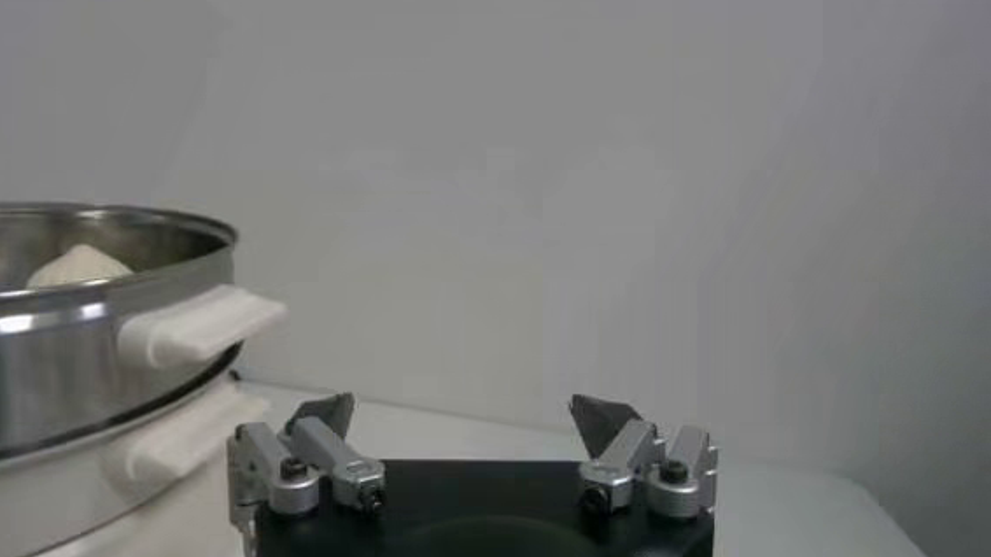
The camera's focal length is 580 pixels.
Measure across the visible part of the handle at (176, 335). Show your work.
Real size ≈ 9.0 cm
Edges: (120, 356), (275, 301)
Size in the image = √((275 − 120)² + (356 − 301)²) = 164 px
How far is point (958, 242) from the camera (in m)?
0.49
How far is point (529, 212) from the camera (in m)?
0.56
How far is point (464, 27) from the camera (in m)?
0.54
